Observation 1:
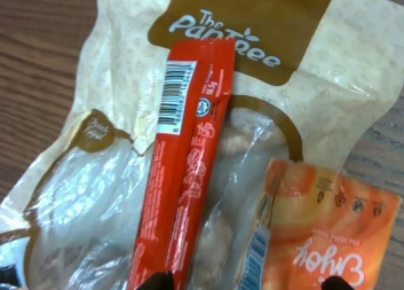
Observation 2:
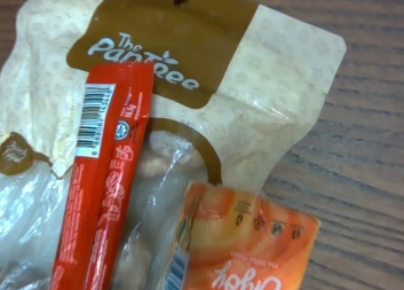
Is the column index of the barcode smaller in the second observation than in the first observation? Yes
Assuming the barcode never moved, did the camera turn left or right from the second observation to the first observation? Left
